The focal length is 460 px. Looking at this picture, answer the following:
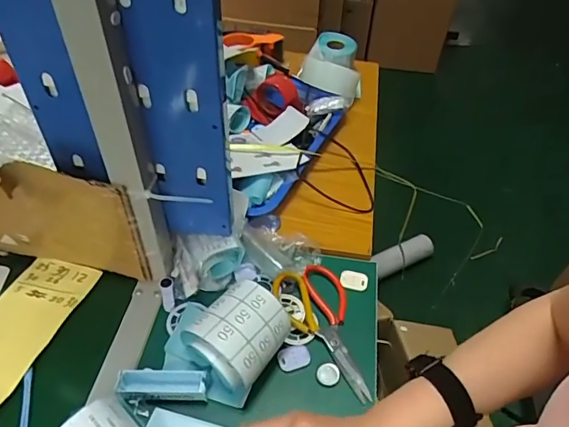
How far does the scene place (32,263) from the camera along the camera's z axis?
0.679 meters

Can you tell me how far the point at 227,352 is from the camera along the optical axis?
51.7 cm

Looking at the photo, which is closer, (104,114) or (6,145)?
(104,114)

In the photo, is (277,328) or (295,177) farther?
(295,177)

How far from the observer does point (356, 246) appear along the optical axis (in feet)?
2.449

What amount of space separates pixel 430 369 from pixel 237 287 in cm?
26.3

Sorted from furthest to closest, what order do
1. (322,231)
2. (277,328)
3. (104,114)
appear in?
(322,231) > (277,328) > (104,114)

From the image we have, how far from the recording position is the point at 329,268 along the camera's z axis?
27.47 inches

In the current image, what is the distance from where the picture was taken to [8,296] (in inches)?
25.26

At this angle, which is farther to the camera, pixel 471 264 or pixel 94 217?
pixel 471 264

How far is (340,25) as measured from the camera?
224.7cm

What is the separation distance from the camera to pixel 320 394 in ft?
1.859

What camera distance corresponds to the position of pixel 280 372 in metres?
0.580

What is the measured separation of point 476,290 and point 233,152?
114.2 centimetres

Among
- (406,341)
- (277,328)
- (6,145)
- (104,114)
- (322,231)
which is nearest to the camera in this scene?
(104,114)

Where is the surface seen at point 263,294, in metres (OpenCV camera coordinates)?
(-0.025, 0.098, 0.567)

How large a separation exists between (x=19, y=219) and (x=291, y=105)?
18.69 inches

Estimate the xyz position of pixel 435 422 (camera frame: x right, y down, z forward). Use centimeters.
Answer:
(12.6, 17.4, 37.7)

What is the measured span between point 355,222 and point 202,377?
340 millimetres

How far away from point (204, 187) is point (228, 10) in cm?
200.0

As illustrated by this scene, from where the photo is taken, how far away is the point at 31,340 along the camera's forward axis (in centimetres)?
60.5

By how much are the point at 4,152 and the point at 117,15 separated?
305 mm

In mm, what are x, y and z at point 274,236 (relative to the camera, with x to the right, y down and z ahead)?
(-14, 35, 698)
